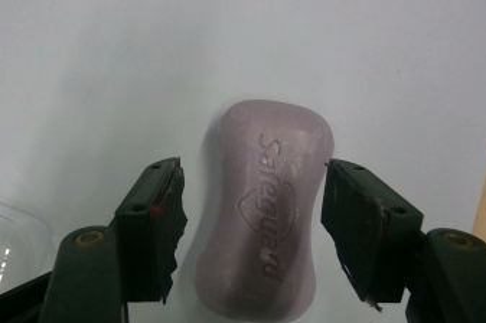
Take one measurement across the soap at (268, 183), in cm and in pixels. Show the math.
Physical size ≈ 9.0 cm
Edge pixels: (249, 322), (280, 103)
Apparent size = √((280 - 249)² + (322 - 103)²) = 221 px
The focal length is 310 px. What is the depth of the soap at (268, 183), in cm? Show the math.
Distance from the camera = focal length × physical size / apparent size = 310 × 9.0 / 221 = 12.6 cm
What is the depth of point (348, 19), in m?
0.163
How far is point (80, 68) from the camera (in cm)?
15.8
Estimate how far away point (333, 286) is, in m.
0.152
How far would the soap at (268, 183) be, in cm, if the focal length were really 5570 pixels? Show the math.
Distance from the camera = focal length × physical size / apparent size = 5570 × 9.0 / 221 = 226.8 cm
